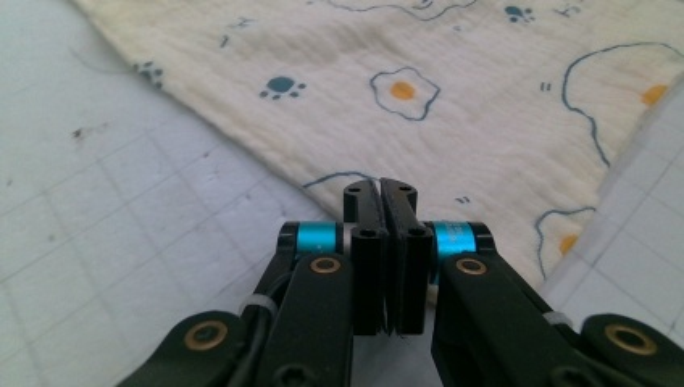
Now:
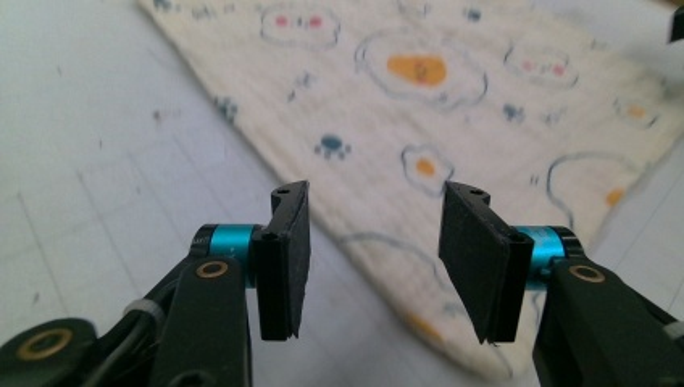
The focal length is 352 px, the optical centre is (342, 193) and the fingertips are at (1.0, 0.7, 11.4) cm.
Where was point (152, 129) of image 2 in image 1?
[72, 152]
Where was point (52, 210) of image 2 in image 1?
out of view
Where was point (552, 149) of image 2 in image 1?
[570, 47]
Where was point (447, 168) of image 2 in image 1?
[431, 89]
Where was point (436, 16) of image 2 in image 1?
out of view
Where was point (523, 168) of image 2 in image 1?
[531, 75]
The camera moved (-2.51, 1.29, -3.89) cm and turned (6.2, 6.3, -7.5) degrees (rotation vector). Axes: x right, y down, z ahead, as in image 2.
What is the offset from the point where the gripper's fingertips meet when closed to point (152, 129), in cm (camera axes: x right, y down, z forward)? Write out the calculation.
Match in image 1: (72, 152)
Lens distortion: small
Corrected for the turn = (72, 152) rotated by (-6.2, -6.3, 7.5) degrees = (15, 148)
Disparity in x = 15 - 152 = -137 px
Pixels from centre = 15 - 342 = -327 px
Depth = (focal length * move right - pixels from centre * move ahead) / disparity = (352 * (-2.51) - (-327) * (-3.89)) / (-137) = (-883.52 - 1272.03) / (-137) = -2155.55 / (-137) = 15.7 cm
Right of the camera = (x - centre x) * depth / focal length = (152 - 342) * 15.7 / 352 = -8.5 cm
Down from the camera = (y - centre y) * depth / focal length = (129 - 193) * 15.7 / 352 = -2.9 cm
Offset = (right, down, depth) - fingertips = (-8.5, -2.9, 15.7) - (1.0, 0.7, 11.4) = (-9.5, -3.6, 4.3) cm
Between the fingers? no
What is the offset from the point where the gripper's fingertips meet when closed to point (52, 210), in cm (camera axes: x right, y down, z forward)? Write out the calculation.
Match in image 1: out of view, so can't triangulate
Estimated depth ≈ 13.1 cm
Right of the camera = (x - centre x) * depth / focal length = (52 - 342) * 13.1 / 352 = -10.8 cm
Down from the camera = (y - centre y) * depth / focal length = (210 - 193) * 13.1 / 352 = 0.6 cm
Offset = (right, down, depth) - fingertips = (-10.8, 0.6, 13.1) - (1.0, 0.7, 11.4) = (-11.8, -0.1, 1.7) cm
Between the fingers? no
